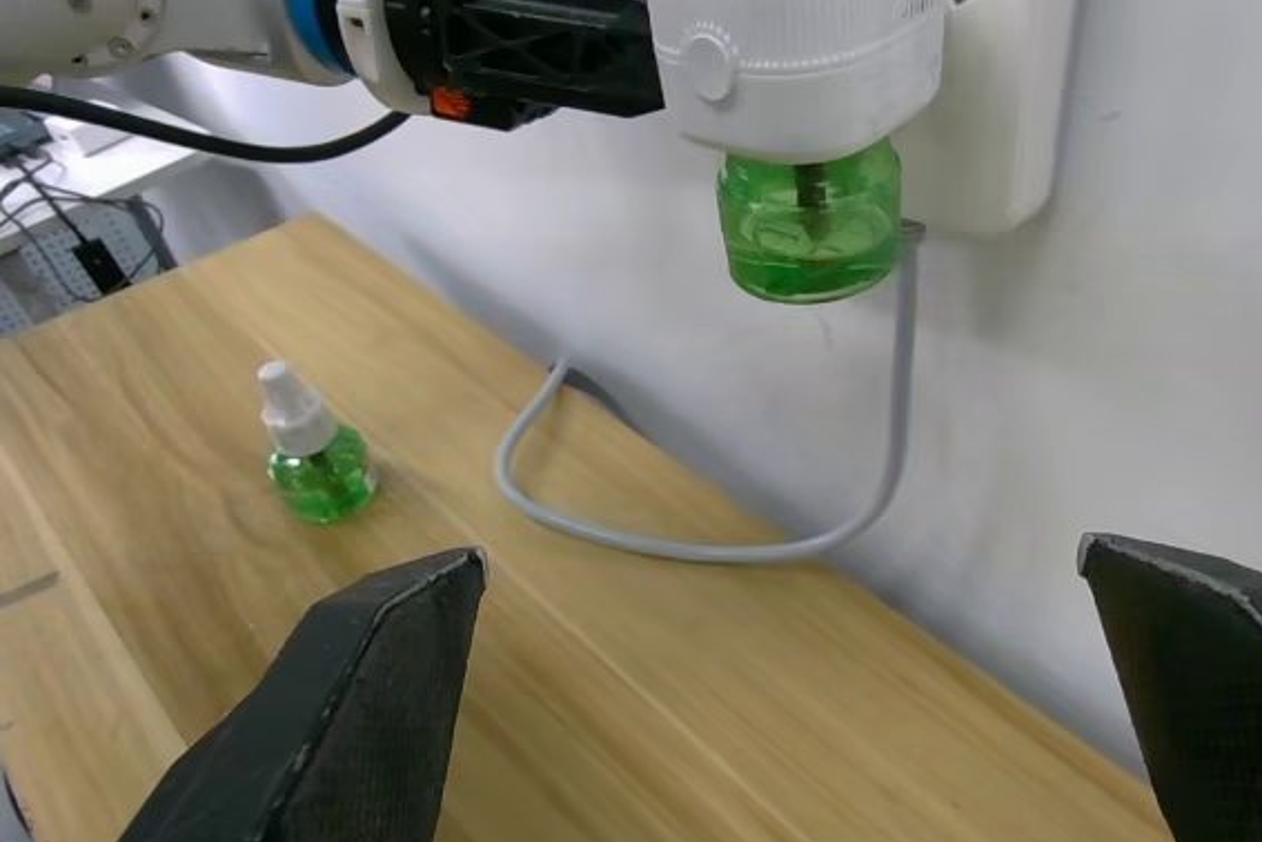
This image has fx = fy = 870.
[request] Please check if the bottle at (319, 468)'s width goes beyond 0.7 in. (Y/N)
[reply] Y.
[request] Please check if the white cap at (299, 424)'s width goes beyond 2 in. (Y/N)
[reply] N.
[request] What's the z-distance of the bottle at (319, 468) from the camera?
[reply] 39.0 cm.
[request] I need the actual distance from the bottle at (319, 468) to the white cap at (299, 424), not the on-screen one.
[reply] 2.4 cm.
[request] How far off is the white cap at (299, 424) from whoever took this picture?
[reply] 37.6 cm.
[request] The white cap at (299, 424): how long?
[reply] 4.4 cm.
